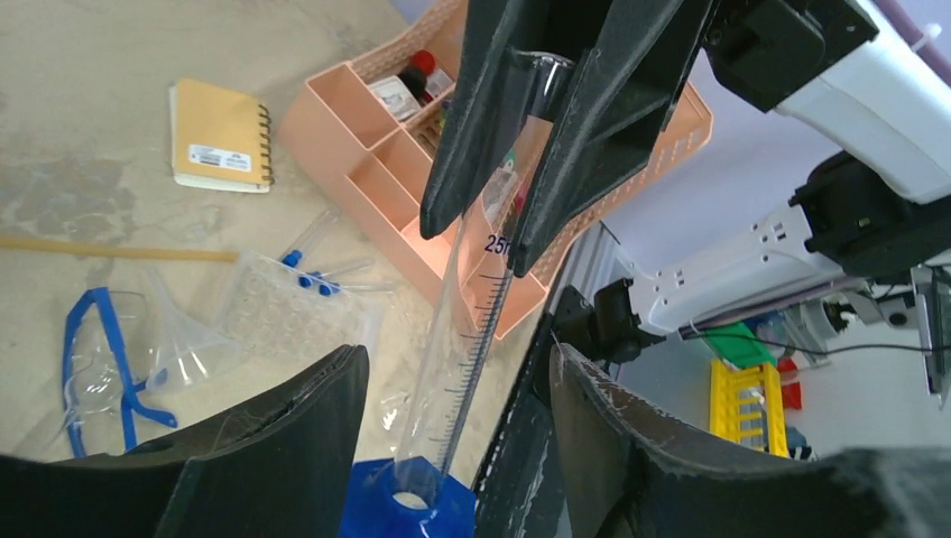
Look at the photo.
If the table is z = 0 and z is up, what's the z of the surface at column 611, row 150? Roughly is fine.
35cm.
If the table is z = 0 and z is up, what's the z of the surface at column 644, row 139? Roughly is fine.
36cm.
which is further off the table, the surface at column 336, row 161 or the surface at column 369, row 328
The surface at column 336, row 161.
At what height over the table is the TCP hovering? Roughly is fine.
30cm.
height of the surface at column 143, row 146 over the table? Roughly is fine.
0cm.
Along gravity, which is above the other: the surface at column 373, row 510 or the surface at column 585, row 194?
The surface at column 585, row 194.
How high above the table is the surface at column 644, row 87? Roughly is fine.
37cm.
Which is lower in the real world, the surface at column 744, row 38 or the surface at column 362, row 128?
The surface at column 362, row 128.
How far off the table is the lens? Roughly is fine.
42cm.
